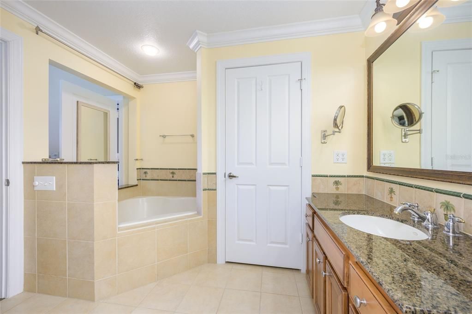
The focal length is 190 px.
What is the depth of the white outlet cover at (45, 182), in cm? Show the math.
Edges: (33, 183), (55, 183)
Actual size ≈ 17.8 cm
Size in pixels = 55 − 33 = 22 px
Depth = focal length × actual size ÷ size in pixels = 190 × 17.8 ÷ 22 = 153.7 cm
